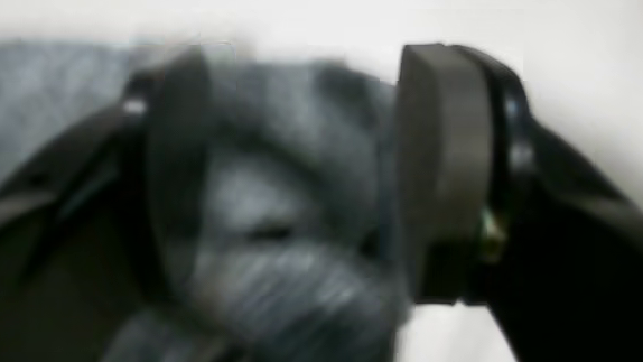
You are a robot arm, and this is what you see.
- the spot at pixel (x=118, y=259) depth from viewpoint (mm): 95
- distance between the spot at pixel (x=471, y=9) and the spot at pixel (x=320, y=44) (mm): 48
- the spot at pixel (x=360, y=3) distance from lens (mm): 189
- the spot at pixel (x=360, y=3)–the spot at pixel (x=87, y=55) distance (mm): 91
- Euclidean the spot at pixel (x=307, y=49)–the spot at pixel (x=86, y=24) (mm): 74
- lens-to-spot at pixel (x=471, y=9) distance (mm): 187
- the spot at pixel (x=320, y=44) distance from viewpoint (mm): 190
